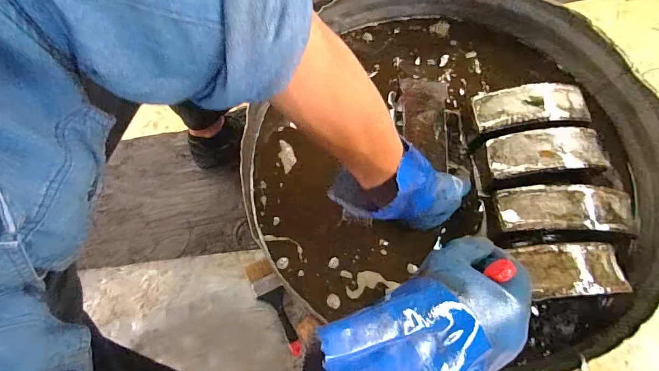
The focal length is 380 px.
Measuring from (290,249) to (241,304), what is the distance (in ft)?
1.10

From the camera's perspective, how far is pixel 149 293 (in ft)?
2.66

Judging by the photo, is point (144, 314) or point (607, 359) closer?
point (144, 314)

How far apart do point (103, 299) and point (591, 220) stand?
901 mm

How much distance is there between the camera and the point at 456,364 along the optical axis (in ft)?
0.84

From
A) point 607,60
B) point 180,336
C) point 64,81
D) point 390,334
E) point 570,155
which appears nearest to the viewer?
point 64,81

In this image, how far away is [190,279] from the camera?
0.82m

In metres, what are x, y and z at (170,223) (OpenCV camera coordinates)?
(-0.378, 0.090, 0.876)

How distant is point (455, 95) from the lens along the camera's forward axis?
0.65 meters

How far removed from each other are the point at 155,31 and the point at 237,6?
0.05 meters

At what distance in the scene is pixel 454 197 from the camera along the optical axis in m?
0.51

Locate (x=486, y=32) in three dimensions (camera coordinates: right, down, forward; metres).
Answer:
(0.266, -0.263, 0.687)

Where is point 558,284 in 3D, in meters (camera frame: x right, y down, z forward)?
(0.265, 0.115, 0.475)

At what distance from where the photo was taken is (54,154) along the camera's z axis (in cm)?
24.1

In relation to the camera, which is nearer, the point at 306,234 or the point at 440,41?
the point at 306,234

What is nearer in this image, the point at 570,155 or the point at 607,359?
the point at 570,155

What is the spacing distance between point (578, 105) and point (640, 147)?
0.11 metres

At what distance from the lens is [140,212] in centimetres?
87.9

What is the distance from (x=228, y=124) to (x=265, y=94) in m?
0.62

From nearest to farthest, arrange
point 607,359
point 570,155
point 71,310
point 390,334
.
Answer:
point 390,334
point 71,310
point 570,155
point 607,359

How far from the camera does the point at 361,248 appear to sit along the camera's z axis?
56.0cm

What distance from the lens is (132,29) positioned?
194 mm

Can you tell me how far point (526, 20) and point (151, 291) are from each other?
0.88 m
